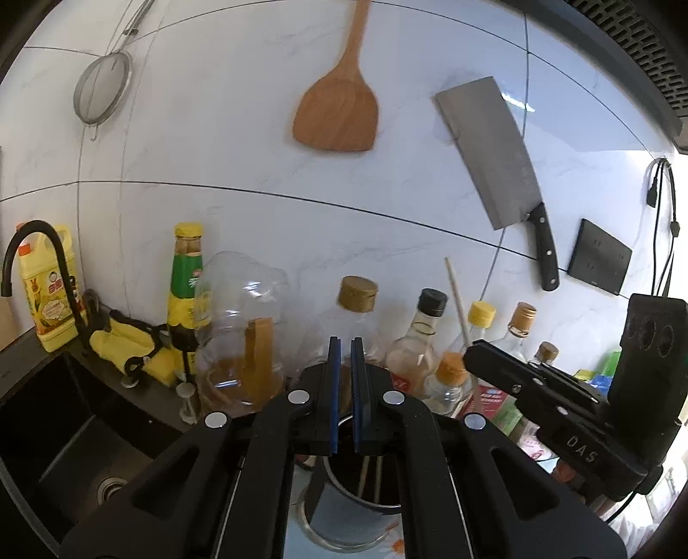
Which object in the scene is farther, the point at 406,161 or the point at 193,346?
the point at 193,346

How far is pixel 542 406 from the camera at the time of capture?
0.313ft

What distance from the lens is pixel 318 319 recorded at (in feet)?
0.83

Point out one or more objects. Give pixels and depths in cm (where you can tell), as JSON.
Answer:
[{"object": "flat wooden spatula", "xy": [338, 116], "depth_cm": 25.8}, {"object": "broad steel cleaver", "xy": [490, 151], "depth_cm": 24.9}, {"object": "holder", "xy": [366, 473]}, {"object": "round mesh strainer", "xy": [101, 90]}, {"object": "matte black sink", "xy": [65, 430]}]

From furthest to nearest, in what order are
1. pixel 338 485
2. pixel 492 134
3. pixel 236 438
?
pixel 492 134, pixel 338 485, pixel 236 438

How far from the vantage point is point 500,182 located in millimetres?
262

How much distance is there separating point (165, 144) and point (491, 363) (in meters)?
0.46

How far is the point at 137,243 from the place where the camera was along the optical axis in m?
0.35

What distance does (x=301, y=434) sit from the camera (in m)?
0.07

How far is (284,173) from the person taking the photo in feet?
0.97

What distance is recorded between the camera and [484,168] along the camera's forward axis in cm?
26.1

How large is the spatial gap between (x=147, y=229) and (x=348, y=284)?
1.148 ft

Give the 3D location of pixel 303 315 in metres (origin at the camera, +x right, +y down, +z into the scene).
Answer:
(-0.054, 0.049, 0.356)

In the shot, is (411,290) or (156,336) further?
(156,336)

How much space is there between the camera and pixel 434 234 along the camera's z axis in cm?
30.2

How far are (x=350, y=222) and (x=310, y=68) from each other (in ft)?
0.67

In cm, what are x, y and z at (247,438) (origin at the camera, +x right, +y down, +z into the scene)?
(-2.9, 4.8, 6.5)

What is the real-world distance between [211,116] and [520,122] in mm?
404
